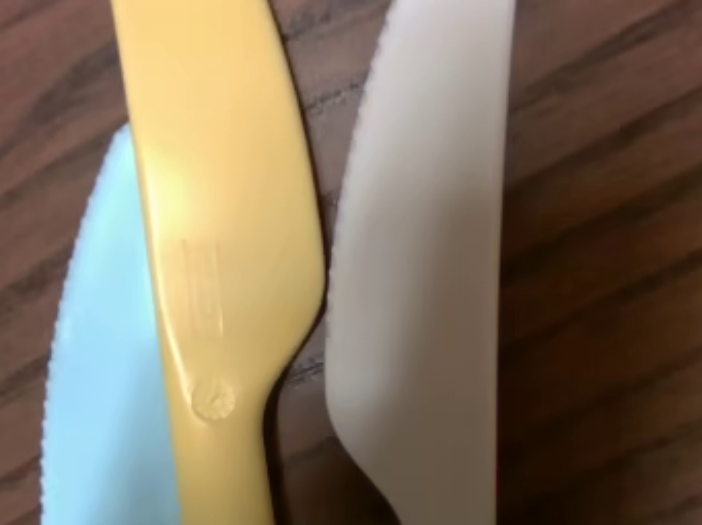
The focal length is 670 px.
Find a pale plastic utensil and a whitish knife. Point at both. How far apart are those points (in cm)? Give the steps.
Pale plastic utensil: pixel (112, 521), depth ≈ 9.8 cm
Whitish knife: pixel (412, 291), depth ≈ 9.1 cm
Offset in the image plane ≈ 5.5 cm
Depth offset = 9.8 - 9.1 = 0.7 cm
Straight-line distance = sqrt(offset in the image plane^2 + depth offset^2) = sqrt(5.5^2 + 0.7^2) = 5.5 cm
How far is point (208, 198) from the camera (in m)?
0.087
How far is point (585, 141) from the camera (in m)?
0.086
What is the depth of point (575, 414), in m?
0.092
